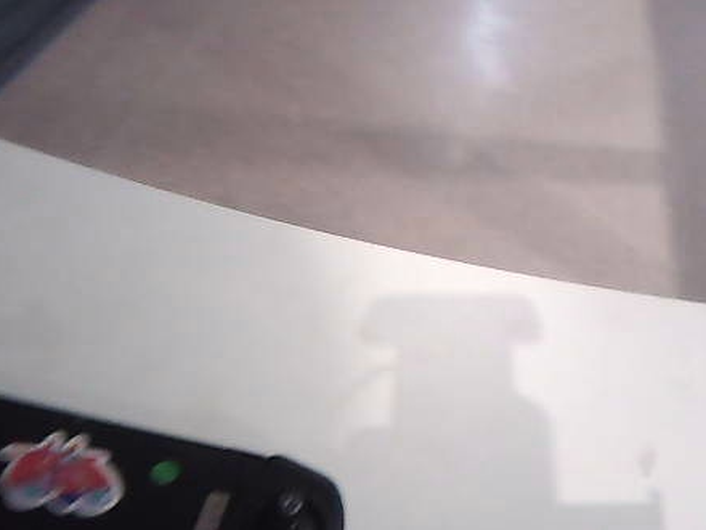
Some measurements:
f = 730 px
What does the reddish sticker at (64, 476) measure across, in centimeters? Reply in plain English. Edge to edge, the reddish sticker at (64, 476) spans 4.4 cm.
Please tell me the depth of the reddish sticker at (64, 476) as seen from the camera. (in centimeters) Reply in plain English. The estimated depth of the reddish sticker at (64, 476) from the camera is 28.3 cm.
